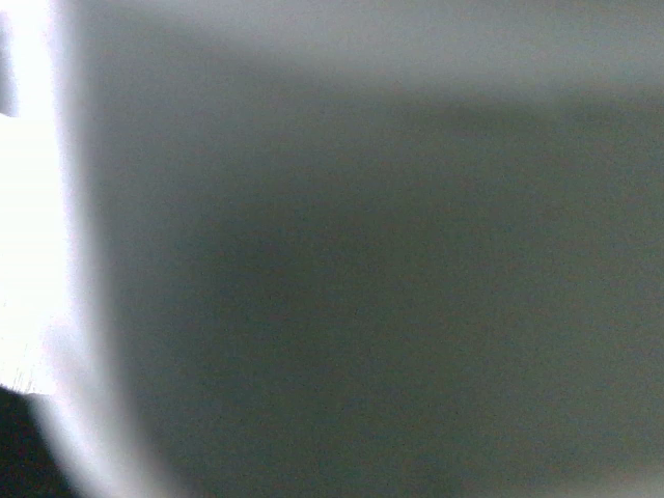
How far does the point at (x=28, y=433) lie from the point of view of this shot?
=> 3.8 cm
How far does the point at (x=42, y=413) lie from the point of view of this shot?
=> 4.1 cm
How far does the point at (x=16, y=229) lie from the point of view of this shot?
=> 14.9 cm
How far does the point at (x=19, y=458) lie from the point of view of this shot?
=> 3.7 cm
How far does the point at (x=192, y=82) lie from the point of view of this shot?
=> 20.2 cm
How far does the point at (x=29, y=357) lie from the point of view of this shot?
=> 13.0 cm
